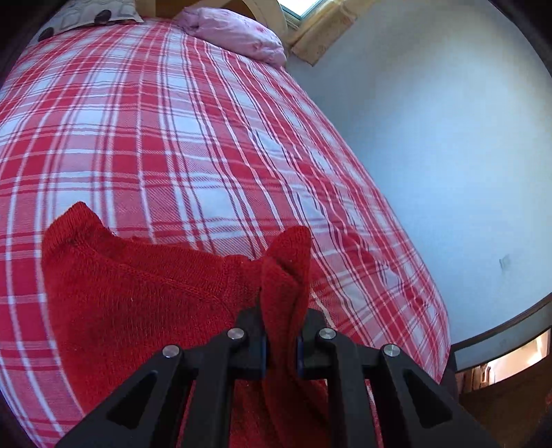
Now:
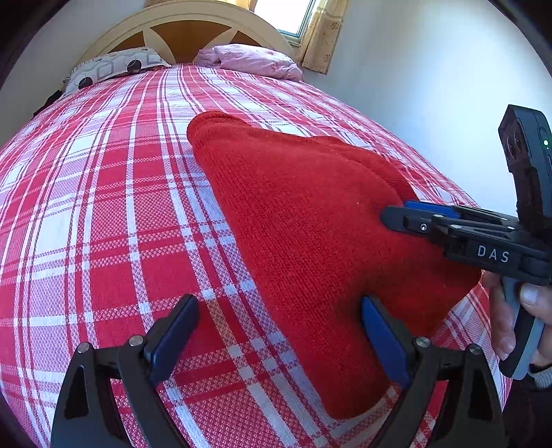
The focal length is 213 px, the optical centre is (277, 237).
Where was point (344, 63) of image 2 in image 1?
[337, 60]
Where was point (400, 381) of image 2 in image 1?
on the gripper
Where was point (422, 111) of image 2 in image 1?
[400, 136]
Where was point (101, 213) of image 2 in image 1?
out of view
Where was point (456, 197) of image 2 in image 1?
[403, 272]
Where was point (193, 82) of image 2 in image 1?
[142, 59]
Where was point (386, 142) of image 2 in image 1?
[347, 192]
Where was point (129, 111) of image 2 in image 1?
[30, 133]
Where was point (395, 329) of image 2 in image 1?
on the gripper
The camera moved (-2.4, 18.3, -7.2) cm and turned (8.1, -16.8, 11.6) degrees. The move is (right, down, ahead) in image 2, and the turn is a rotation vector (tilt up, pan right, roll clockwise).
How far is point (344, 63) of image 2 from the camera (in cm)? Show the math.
Same point in image 1: (337, 60)
Lens distortion: too large to triangulate
Estimated depth ≈ 141.9 cm
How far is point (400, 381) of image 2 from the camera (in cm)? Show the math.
Same point in image 1: it moves with the camera, so can't triangulate
Estimated depth ≈ 5.5 cm
